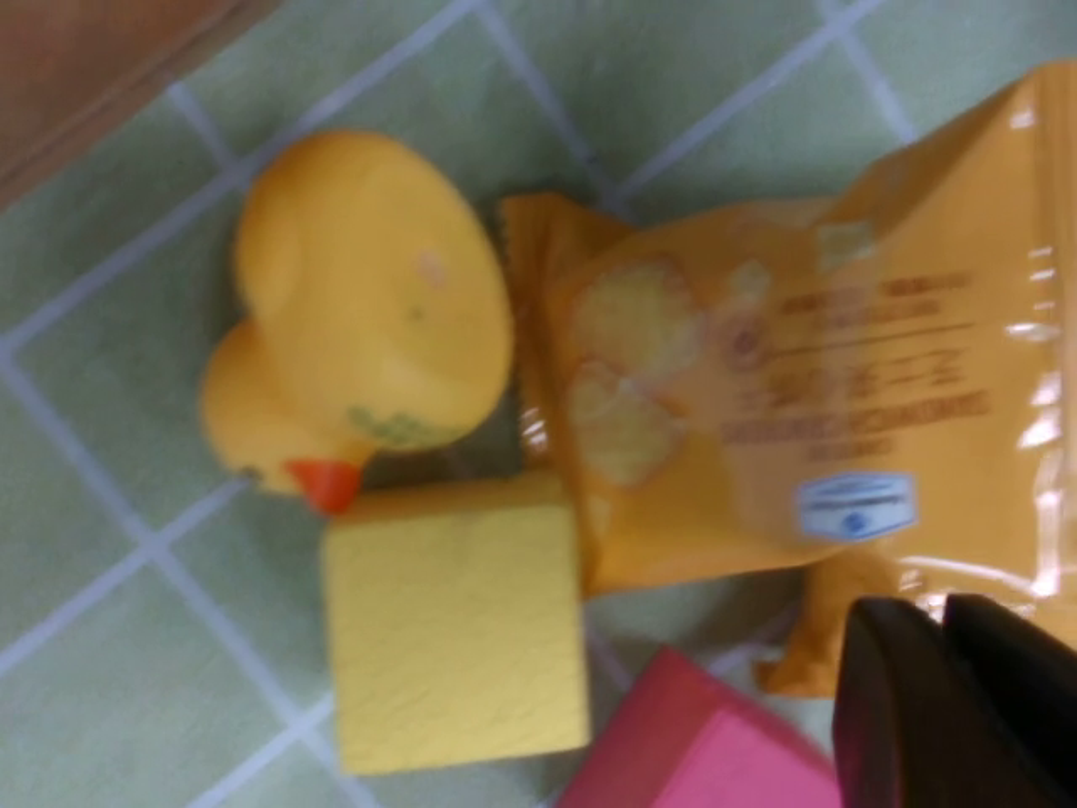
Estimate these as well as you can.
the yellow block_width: 37 millimeters.
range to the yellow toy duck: 142 millimeters.
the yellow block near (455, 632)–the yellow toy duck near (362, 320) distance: 48 millimeters.
